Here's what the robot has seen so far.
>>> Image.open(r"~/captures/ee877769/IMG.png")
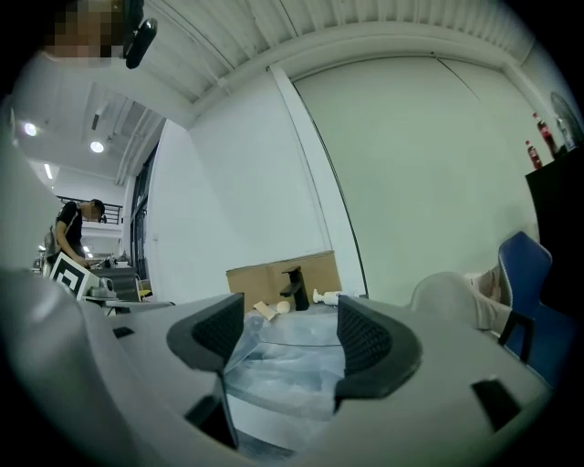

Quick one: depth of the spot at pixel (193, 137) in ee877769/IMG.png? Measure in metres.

1.147 m

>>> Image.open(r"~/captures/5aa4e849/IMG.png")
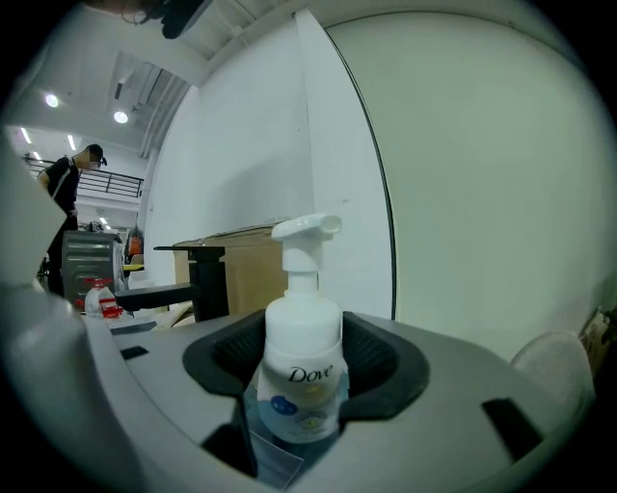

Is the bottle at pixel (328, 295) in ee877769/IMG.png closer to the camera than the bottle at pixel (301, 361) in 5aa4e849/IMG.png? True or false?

false

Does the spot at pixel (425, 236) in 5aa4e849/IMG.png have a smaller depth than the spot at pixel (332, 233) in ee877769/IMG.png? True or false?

true

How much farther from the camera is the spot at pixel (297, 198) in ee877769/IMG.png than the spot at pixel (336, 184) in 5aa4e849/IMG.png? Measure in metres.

0.466 m

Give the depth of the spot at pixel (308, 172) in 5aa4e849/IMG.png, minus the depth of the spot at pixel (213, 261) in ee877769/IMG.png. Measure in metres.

-0.602 m

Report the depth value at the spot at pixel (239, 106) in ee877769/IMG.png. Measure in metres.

0.910 m

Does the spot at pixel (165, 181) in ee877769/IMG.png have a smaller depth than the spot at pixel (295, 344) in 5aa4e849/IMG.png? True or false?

false

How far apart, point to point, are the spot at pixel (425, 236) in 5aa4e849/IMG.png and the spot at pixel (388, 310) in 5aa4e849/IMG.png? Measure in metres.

0.182 m

